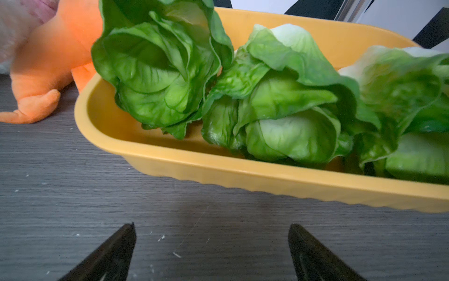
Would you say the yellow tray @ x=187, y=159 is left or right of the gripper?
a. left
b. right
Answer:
a
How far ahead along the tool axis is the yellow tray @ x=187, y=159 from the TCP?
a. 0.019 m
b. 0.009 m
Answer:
a
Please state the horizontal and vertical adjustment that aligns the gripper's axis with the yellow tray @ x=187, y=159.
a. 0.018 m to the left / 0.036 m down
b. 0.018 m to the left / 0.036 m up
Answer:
b
